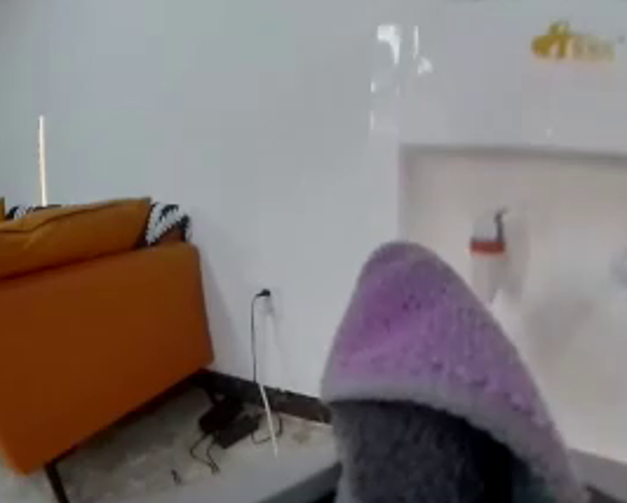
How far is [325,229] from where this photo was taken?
88.6cm

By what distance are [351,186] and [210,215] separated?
472mm

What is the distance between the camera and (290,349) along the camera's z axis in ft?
3.37

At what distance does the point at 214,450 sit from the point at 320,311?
1.671 feet

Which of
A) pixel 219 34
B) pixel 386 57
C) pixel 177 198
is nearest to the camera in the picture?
pixel 386 57

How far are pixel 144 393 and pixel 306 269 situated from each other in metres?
0.58

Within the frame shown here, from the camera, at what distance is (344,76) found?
791 mm

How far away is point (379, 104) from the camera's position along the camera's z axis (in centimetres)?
72.3

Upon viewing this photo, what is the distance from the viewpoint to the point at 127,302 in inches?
37.19

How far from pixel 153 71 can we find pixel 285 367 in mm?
1029

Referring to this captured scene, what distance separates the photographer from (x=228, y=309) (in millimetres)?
1125

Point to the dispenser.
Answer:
[569,163]

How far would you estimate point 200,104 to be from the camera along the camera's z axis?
1.04m

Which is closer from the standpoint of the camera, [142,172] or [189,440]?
[189,440]

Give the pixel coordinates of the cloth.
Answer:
(440, 363)

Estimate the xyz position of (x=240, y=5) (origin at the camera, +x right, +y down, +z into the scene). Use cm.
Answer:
(-24.3, -67.3, 92.3)

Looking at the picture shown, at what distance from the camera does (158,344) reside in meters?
1.02

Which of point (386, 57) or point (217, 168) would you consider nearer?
point (386, 57)

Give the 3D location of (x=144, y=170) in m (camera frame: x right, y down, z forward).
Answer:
(-0.581, -0.267, 1.225)
